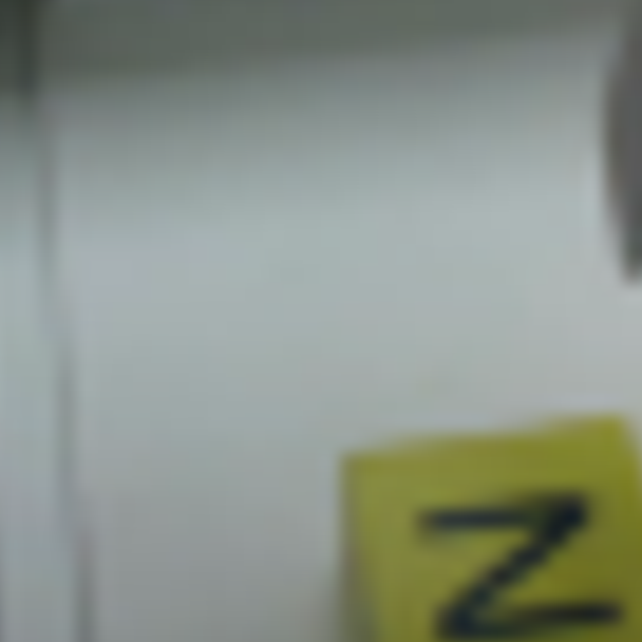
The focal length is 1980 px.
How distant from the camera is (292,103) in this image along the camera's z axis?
0.978 ft

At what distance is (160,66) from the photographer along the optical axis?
30.2cm

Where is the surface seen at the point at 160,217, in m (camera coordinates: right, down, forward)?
(-0.023, -0.015, 0.288)

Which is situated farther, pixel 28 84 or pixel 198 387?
pixel 28 84

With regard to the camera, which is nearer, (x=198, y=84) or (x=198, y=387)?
(x=198, y=387)

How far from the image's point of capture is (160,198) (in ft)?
0.949

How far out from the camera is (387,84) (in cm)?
30.0

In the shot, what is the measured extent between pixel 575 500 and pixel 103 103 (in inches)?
4.21

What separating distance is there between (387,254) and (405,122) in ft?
0.077

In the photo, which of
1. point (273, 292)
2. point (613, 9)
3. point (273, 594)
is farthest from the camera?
point (613, 9)

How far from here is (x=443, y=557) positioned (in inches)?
8.89

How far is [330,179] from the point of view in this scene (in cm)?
29.1

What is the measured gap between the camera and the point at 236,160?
0.960 ft

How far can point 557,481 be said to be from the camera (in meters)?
0.230

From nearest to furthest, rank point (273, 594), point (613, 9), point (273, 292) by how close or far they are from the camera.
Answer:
point (273, 594) → point (273, 292) → point (613, 9)

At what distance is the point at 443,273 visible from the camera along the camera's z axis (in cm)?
28.3

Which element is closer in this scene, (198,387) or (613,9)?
(198,387)

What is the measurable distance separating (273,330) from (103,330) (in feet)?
0.078

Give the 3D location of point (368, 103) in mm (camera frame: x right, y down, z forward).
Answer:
(7, -33, 298)

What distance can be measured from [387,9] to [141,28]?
0.038 metres

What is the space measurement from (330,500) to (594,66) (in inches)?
3.25

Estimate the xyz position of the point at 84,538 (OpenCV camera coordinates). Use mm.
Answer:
(-31, 29, 265)

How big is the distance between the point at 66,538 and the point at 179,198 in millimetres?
55
